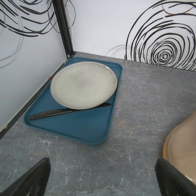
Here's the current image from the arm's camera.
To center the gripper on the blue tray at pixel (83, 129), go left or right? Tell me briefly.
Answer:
Should be left.
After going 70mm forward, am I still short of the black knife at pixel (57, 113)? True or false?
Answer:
true
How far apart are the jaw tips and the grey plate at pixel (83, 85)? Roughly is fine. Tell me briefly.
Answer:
Distance is 279mm.
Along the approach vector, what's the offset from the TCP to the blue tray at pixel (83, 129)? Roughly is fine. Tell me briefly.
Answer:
The blue tray at pixel (83, 129): 147mm.
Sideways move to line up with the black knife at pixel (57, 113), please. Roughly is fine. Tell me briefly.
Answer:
That's 121mm left.
